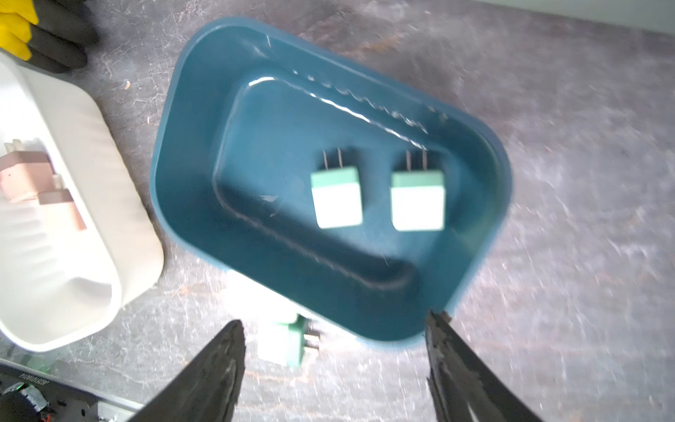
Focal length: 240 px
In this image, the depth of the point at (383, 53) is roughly 20.9 centimeters.
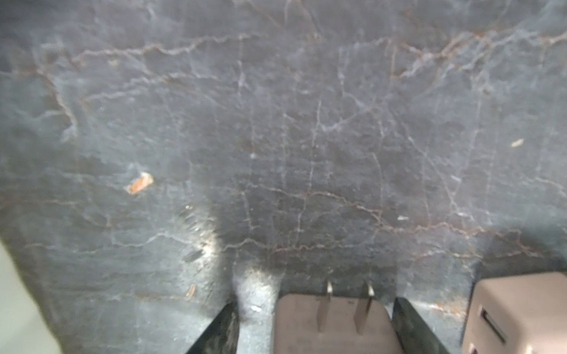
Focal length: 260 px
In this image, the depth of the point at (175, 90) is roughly 7.4 centimeters.
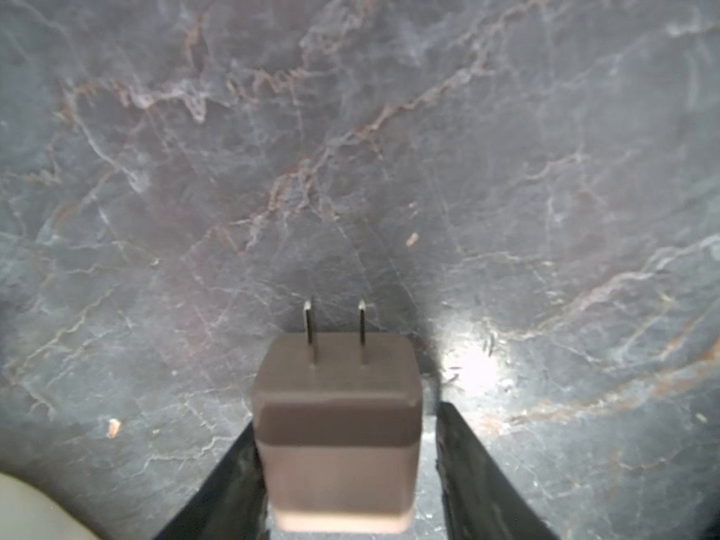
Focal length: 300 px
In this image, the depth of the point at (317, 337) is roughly 8.8 centimeters.
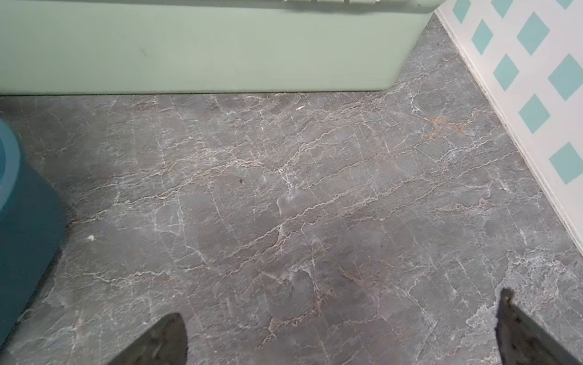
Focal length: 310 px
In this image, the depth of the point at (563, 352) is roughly 6.1 centimeters.
